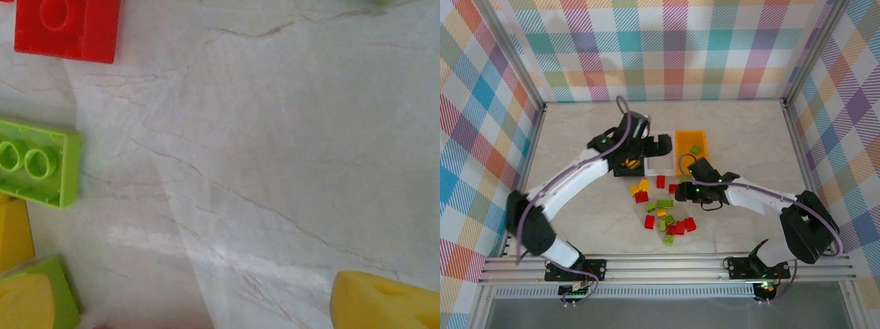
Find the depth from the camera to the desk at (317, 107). The camera is separated from the desk at (317, 107) by 131 mm.
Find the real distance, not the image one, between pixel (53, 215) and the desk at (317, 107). The distance of pixel (53, 215) from the desk at (317, 107) is about 122 mm.
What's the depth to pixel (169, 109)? Pixel (169, 109) sits 146 mm from the camera.
